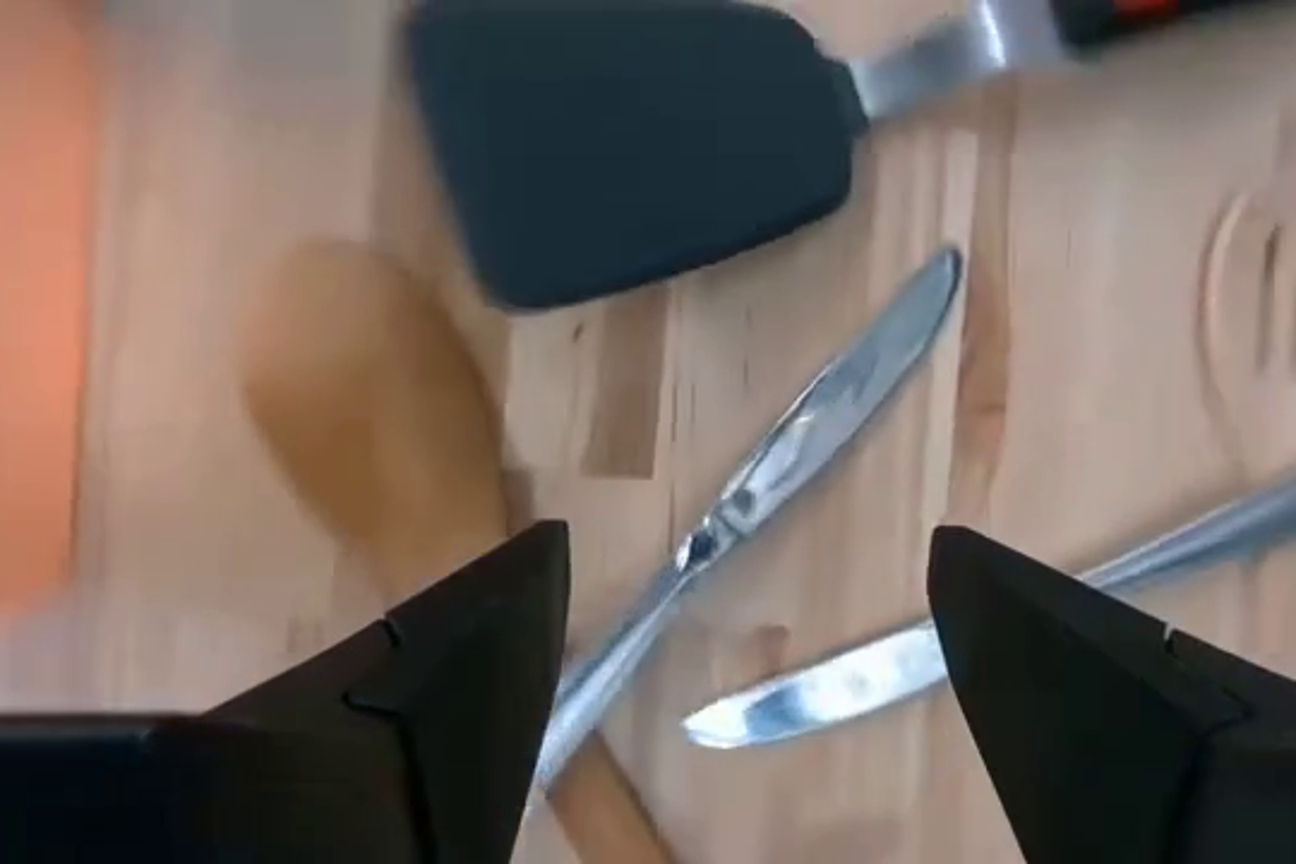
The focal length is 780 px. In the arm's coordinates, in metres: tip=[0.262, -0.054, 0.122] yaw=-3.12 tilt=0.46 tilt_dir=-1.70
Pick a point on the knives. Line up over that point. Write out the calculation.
Knives: at (805, 445)
Going straight down, the gripper lands at: (687, 544)
Error right in the image ≈ 0.037 m
Error up in the image ≈ 0.030 m
Image right, in the arm's axes = (cos(yaw), sin(yaw)) = (cos(-3.12), sin(-3.12)) = (-1.000, -0.022)
Image up, in the arm's axes = (-sin(yaw), cos(yaw)) = (0.022, -1.000)
Move = error right * image right + error up * image up = 0.037 * (-1.000, -0.022) + 0.030 * (0.022, -1.000) = (-0.036, -0.031) m
Target = tip + move = (0.262, -0.054) + (-0.036, -0.031) = (0.226, -0.085) m
Length of the move = sqrt((-0.036)^2 + (-0.031)^2) = 0.048 m
Already lined up (within 0.02 m)? 0.048 >= 0.02, so no
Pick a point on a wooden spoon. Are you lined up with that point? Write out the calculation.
Wooden spoon: at (370, 409)
Going straight down, the gripper lands at: (687, 544)
Error right in the image ≈ -0.096 m
Error up in the image ≈ 0.040 m
Image right, in the arm's axes = (cos(yaw), sin(yaw)) = (cos(-3.12), sin(-3.12)) = (-1.000, -0.022)
Image up, in the arm's axes = (-sin(yaw), cos(yaw)) = (0.022, -1.000)
Move = error right * image right + error up * image up = -0.096 * (-1.000, -0.022) + 0.040 * (0.022, -1.000) = (0.097, -0.038) m
Target = tip + move = (0.262, -0.054) + (0.097, -0.038) = (0.359, -0.092) m
Length of the move = sqrt(0.097^2 + (-0.038)^2) = 0.104 m
Lined up (within 0.02 m)? 0.104 >= 0.02, so no
